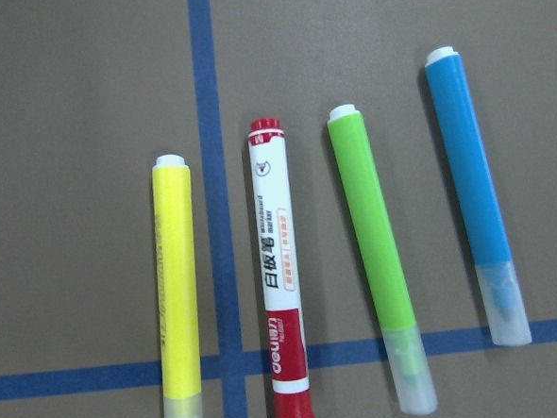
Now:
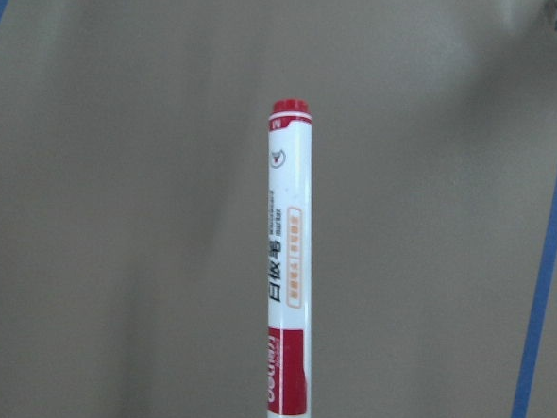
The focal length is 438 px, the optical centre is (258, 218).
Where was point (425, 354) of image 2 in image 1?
[49, 82]
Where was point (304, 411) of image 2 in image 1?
moved
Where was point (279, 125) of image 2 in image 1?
moved
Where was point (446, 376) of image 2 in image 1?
[88, 102]
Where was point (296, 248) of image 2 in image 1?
moved
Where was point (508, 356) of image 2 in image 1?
[170, 46]
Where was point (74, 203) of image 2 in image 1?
out of view
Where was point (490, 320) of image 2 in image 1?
[130, 8]
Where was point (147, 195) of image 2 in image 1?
out of view
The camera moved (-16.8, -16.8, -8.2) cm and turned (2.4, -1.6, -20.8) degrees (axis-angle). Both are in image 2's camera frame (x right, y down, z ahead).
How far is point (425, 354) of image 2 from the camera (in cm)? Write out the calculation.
Same point in image 1: (49, 82)
Lens distortion: small
With the camera's turn undone = (49, 82) rotated by (-2.4, 1.6, 20.8) degrees = (123, 42)
Shift in y = 42 - 354 = -312 px
Pixels from centre = 42 - 218 = -176 px
Depth = (focal length * move down - pixels from centre * move ahead) / shift = (438 * (-16.8) - (-176) * (-8.2)) / (-312) = (-7358.4 - 1443.2) / (-312) = -8801.6 / (-312) = 28.2 cm
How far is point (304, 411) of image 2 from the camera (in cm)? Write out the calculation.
Same point in image 1: it moved, so can't triangulate
Depth ≈ 13.3 cm
